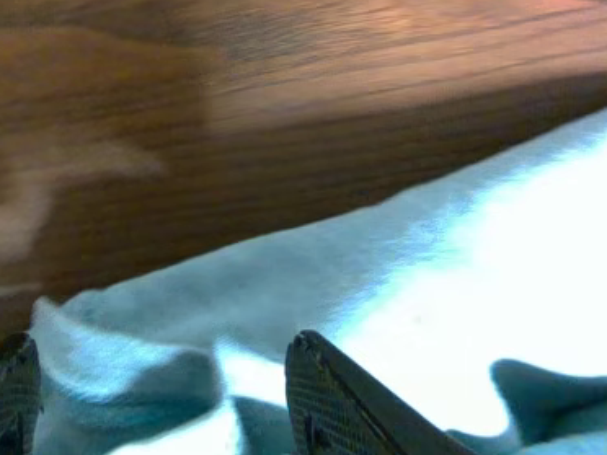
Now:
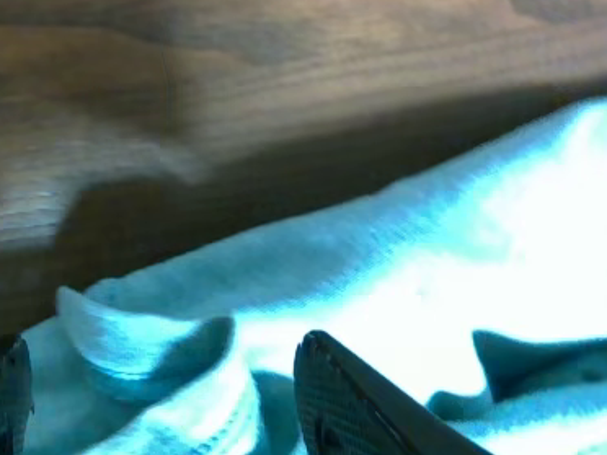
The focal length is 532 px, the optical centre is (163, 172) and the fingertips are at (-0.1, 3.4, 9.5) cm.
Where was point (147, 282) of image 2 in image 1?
[125, 298]
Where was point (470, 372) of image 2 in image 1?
[492, 410]
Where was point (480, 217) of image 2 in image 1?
[493, 232]
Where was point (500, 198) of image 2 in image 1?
[518, 210]
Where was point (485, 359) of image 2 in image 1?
[510, 393]
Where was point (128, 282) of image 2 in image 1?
[105, 297]
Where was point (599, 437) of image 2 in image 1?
out of view
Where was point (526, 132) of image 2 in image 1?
[563, 132]
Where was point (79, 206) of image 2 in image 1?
[52, 211]
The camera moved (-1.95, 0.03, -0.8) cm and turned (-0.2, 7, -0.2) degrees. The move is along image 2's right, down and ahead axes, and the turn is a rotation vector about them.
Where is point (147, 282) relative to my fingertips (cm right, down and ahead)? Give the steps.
In image 1: (125, 298)
Lens distortion: small
Corrected for the turn = (125, 298) rotated by (0.2, -7, 0.2) degrees = (58, 298)
Disparity in x = 58 - 147 = -89 px
Pixels from centre = 58 - 163 = -105 px
Depth = (focal length × move right - pixels from centre × move ahead) / disparity = (532 × (-1.95) - (-105) × (-0.8)) / (-89) = (-1037.4 - 84) / (-89) = -1121.4 / (-89) = 12.6 cm
Right of the camera = (x - centre x) × depth / focal length = (147 - 163) × 12.6 / 532 = -0.4 cm
Down from the camera = (y - centre y) × depth / focal length = (282 - 172) × 12.6 / 532 = 2.6 cm
Offset = (right, down, depth) - fingertips = (-0.4, 2.6, 12.6) - (-0.1, 3.4, 9.5) = (-0.3, -0.8, 3.1) cm
Between the fingers? no
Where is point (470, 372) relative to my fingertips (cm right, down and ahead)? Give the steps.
In image 1: (492, 410)
Lens distortion: small
Corrected for the turn = (492, 410) rotated by (0.2, -7, 0.2) degrees = (407, 394)
Disparity in x = 407 - 470 = -63 px
Pixels from centre = 407 - 163 = 244 px
Depth = (focal length × move right - pixels from centre × move ahead) / disparity = (532 × (-1.95) - 244 × (-0.8)) / (-63) = (-1037.4 - (-195.2)) / (-63) = -842.2 / (-63) = 13.4 cm
Right of the camera = (x - centre x) × depth / focal length = (470 - 163) × 13.4 / 532 = 7.7 cm
Down from the camera = (y - centre y) × depth / focal length = (372 - 172) × 13.4 / 532 = 5.0 cm
Offset = (right, down, depth) - fingertips = (7.7, 5.0, 13.4) - (-0.1, 3.4, 9.5) = (7.8, 1.6, 3.9) cm
Between the fingers? no
